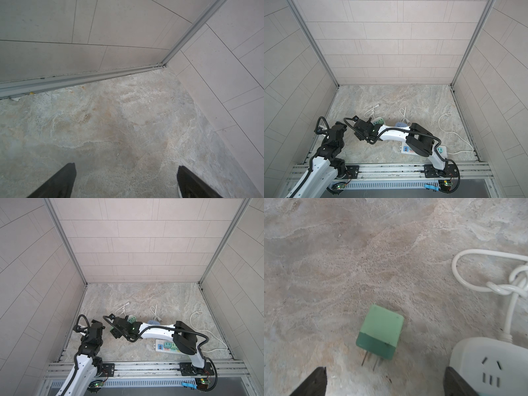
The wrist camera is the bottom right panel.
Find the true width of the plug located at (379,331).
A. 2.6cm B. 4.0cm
B
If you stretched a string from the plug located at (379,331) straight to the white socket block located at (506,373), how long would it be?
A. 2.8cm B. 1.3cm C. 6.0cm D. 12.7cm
D
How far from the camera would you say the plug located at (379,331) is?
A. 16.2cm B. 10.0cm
A
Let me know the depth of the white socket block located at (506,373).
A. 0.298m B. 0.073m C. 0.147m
C
